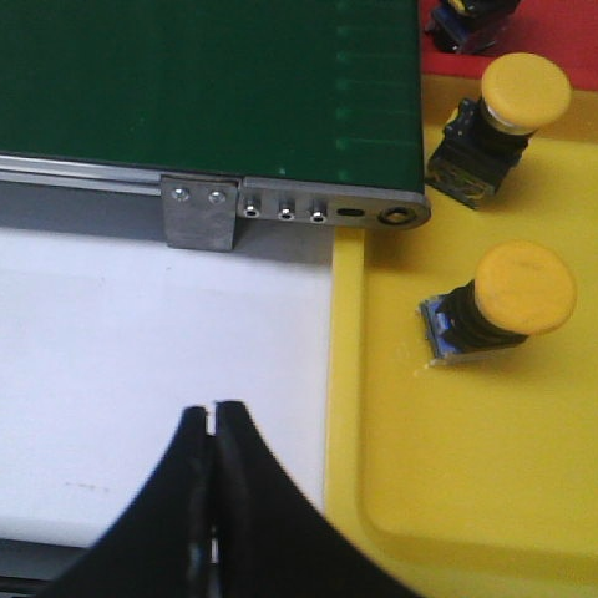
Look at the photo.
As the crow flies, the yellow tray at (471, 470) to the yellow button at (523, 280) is 9.8 centimetres.
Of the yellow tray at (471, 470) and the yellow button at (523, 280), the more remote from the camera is the yellow tray.
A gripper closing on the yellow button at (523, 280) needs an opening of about 3.6 centimetres.
